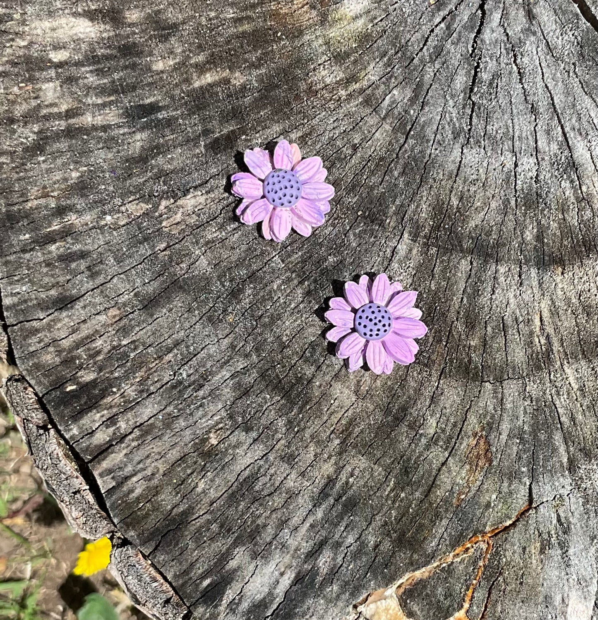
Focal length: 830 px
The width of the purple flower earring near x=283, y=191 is 1.9 cm.
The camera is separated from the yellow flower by 20.9 cm.
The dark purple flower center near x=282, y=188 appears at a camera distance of 16.0 cm.
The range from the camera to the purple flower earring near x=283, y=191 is 16.1 cm.
